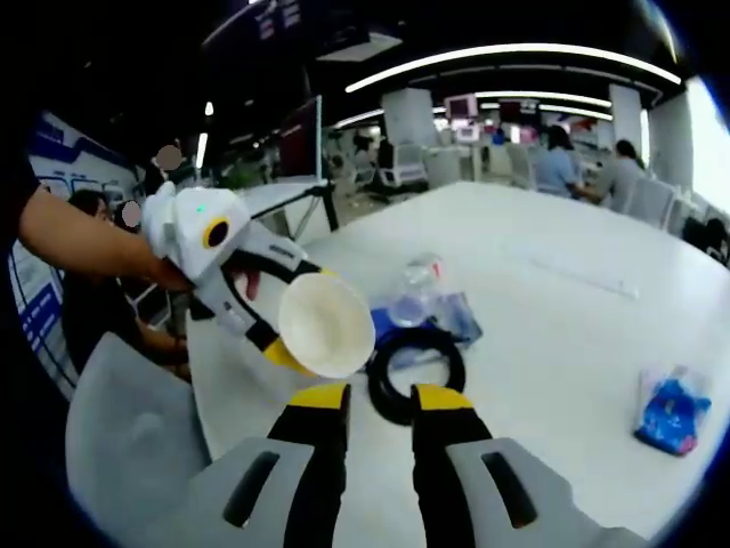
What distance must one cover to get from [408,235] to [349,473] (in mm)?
502

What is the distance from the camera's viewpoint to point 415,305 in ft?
0.941

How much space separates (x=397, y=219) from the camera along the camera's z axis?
682mm

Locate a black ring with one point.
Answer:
(418, 376)

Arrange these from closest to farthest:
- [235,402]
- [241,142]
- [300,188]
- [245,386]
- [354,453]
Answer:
[354,453], [235,402], [245,386], [300,188], [241,142]

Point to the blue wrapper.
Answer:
(671, 411)

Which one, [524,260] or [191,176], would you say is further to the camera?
[191,176]

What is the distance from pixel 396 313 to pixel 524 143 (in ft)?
11.124

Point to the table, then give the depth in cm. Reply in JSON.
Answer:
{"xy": [572, 343], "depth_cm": 22.2}

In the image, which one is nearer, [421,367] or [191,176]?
[421,367]

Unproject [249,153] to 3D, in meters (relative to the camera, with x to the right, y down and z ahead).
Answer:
(-2.852, -2.792, 4.390)

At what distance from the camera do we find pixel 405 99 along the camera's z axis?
14.580 ft

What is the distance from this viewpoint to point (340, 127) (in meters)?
5.070

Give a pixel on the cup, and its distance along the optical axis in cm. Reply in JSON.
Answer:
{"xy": [327, 327], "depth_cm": 18.4}

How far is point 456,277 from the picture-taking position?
389 millimetres

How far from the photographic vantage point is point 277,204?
21.35 inches

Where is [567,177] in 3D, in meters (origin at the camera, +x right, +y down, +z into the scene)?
(1.707, -0.891, 1.513)

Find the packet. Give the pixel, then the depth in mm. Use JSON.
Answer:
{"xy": [456, 317], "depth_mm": 284}

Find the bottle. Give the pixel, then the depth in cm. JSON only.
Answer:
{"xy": [414, 299], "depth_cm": 28.9}

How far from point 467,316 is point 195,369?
41.0 cm

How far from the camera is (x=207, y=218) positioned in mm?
135

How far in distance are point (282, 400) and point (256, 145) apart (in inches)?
229.16

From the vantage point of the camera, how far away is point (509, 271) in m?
0.376
